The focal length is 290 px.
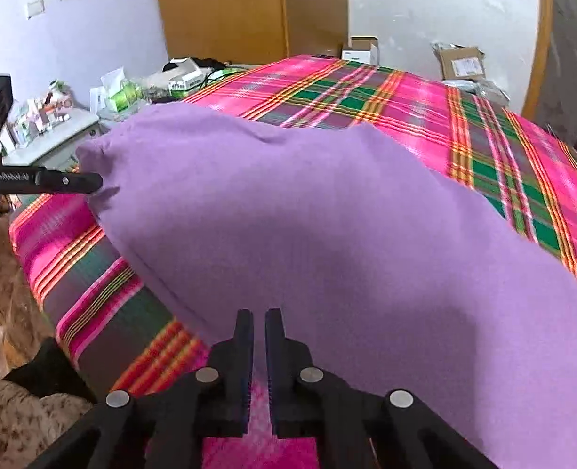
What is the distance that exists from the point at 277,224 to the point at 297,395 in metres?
0.135

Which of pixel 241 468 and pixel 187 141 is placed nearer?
pixel 241 468

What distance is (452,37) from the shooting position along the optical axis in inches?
37.31

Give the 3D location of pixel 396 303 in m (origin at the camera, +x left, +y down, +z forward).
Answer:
(-0.061, 0.038, 0.150)

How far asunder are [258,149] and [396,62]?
4.493ft

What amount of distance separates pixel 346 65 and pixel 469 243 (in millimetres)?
574

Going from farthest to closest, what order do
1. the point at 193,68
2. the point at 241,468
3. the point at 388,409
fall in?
the point at 193,68 → the point at 241,468 → the point at 388,409

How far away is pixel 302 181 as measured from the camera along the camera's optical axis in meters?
0.223

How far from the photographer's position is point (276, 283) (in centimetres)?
16.6

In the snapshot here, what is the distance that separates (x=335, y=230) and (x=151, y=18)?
1.657 meters

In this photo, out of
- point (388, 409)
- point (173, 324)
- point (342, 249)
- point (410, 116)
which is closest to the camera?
point (388, 409)

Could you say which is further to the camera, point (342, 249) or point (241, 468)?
point (342, 249)

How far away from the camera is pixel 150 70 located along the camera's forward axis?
50.28 inches

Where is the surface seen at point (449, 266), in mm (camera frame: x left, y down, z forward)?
(-103, 19, 163)

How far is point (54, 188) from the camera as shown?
0.572 feet

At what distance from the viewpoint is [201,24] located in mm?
1046

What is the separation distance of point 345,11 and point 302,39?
43.3cm

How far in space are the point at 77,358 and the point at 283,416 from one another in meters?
0.153

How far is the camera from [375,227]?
18.5 centimetres

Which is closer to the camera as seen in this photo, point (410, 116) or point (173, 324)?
point (173, 324)

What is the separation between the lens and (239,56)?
3.534 feet

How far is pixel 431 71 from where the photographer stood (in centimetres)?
112.3

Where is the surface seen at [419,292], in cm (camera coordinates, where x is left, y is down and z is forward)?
(-7.6, 3.3, 15.3)
